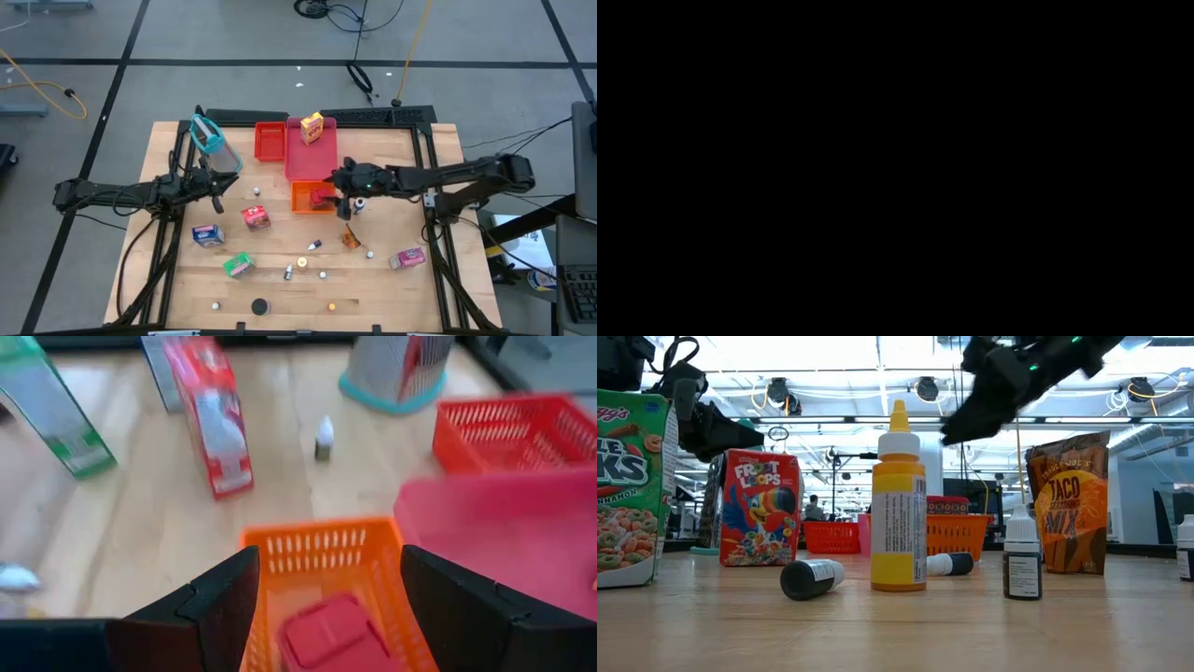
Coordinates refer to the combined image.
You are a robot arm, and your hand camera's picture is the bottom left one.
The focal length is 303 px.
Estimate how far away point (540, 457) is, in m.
0.343
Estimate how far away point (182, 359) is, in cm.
22.4
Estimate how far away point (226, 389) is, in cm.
22.1
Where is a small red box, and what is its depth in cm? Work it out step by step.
Location: (335, 637)
Edges: (278, 632), (378, 632)
Span in pixels = 378 - 278 = 100 px
Real span ~ 4.9 cm
Depth = focal length * real span / span in pixels = 303 * 4.9 / 100 = 14.8 cm
